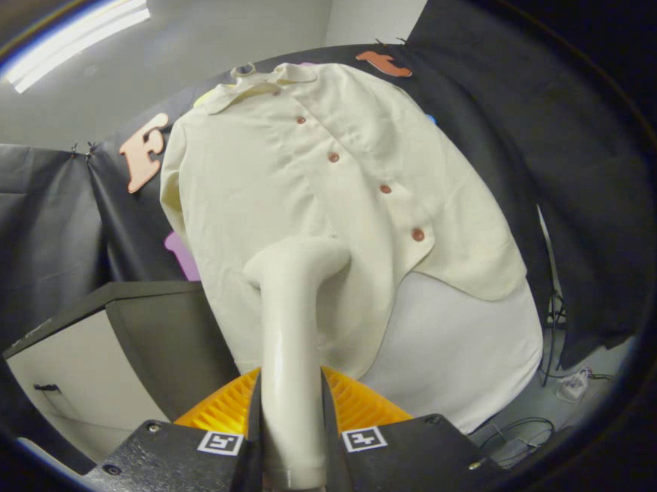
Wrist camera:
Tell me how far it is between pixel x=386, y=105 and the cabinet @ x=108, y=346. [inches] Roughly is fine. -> around 20 in
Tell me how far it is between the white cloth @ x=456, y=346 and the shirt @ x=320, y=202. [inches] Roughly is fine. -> around 10 in
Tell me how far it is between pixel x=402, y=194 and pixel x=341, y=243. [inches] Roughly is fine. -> around 4 in
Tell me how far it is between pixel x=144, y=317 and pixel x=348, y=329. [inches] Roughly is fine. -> around 8 in
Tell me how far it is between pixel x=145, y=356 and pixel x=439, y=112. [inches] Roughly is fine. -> around 41 in
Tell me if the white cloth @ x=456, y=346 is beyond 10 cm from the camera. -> yes
